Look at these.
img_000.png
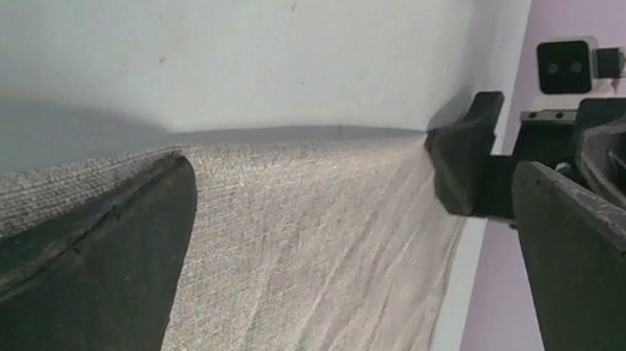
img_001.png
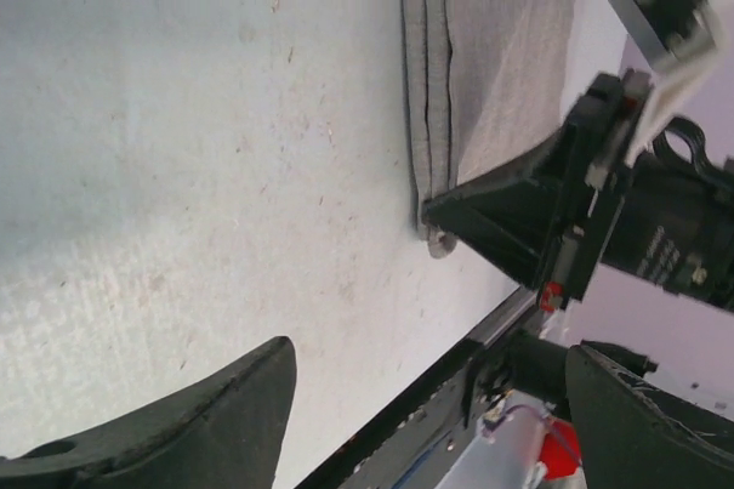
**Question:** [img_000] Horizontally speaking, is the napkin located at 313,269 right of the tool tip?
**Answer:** nope

